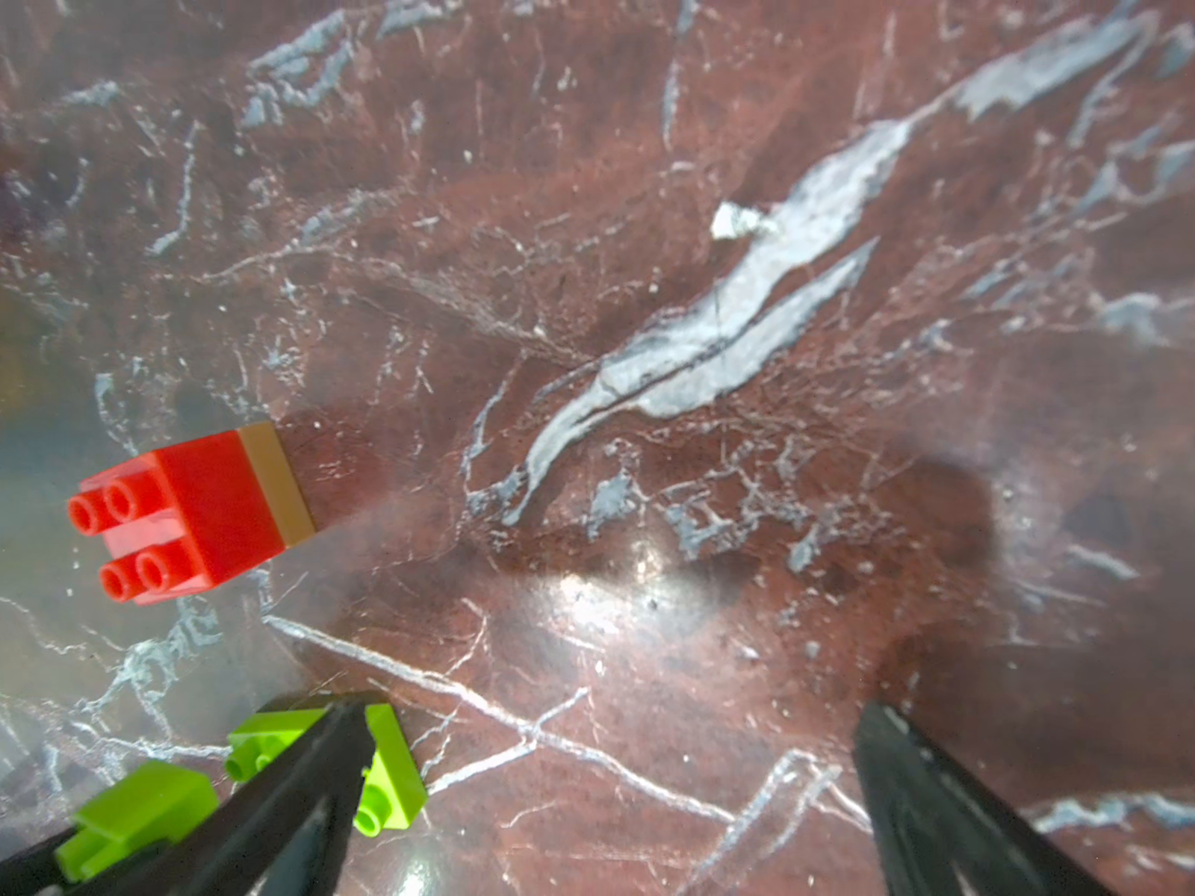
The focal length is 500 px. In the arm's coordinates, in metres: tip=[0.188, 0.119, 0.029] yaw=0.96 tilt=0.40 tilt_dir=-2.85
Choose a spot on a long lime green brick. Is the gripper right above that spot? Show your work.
Long lime green brick: at (159, 800)
Going straight down, the gripper lands at: (642, 653)
Error right in the picture ≈ -0.120 m
Error up in the picture ≈ -0.045 m
Picture right, in the arm's axes = (cos(yaw), sin(yaw)) = (cos(0.96), sin(0.96)) = (0.574, 0.819)
Picture up, in the arm's axes = (-sin(yaw), cos(yaw)) = (-0.819, 0.574)
Move = error right * picture right + error up * picture up = -0.120 * (0.574, 0.819) + (-0.045) * (-0.819, 0.574) = (-0.032, -0.124) m
New position = tip + move = (0.188, 0.119) + (-0.032, -0.124) = (0.156, -0.005) m
Distance to move = sqrt((-0.032)^2 + (-0.124)^2) = 0.128 m
Lined up (within 0.02 m)? 0.128 >= 0.02, so no
